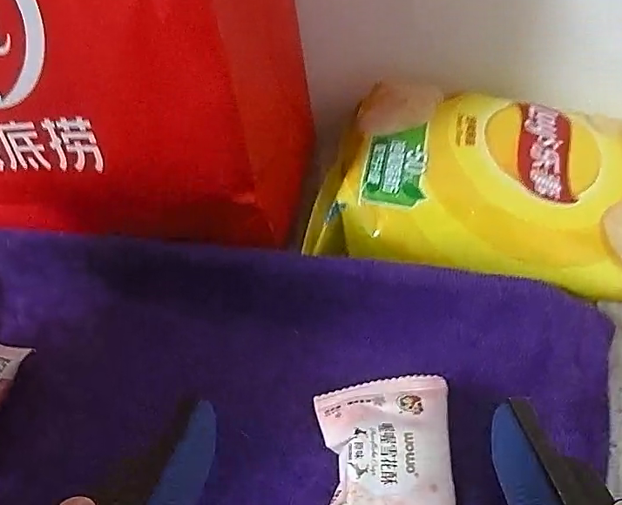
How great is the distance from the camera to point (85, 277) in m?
0.254

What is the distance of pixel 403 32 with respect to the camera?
265 mm

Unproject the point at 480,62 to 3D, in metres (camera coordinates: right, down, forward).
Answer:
(0.091, -0.105, 0.271)

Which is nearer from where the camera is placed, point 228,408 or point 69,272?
point 228,408

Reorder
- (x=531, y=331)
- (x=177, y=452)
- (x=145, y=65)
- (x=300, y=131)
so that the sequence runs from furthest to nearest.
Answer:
(x=300, y=131)
(x=531, y=331)
(x=145, y=65)
(x=177, y=452)

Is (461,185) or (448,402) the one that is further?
(461,185)

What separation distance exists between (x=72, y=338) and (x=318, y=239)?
131mm

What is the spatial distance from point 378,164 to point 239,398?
11.9 centimetres

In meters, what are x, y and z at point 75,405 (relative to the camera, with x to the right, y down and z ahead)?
(-0.109, 0.069, 0.223)

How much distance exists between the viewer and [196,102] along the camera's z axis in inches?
7.20

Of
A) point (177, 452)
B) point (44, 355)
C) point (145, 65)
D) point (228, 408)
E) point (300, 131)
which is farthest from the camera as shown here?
point (300, 131)

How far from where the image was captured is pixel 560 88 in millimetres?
272

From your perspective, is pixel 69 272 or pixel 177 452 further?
pixel 69 272

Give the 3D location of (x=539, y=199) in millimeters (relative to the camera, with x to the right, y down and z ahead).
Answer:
(103, -24, 227)

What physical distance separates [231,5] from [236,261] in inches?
4.24

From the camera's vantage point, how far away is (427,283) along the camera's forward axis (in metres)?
0.213

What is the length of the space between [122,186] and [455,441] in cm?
17.2

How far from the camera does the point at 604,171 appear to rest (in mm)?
234

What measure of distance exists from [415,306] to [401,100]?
114mm

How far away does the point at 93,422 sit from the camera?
8.54 inches

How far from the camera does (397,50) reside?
0.275 m

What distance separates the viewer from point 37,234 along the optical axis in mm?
254

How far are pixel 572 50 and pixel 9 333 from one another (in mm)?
340
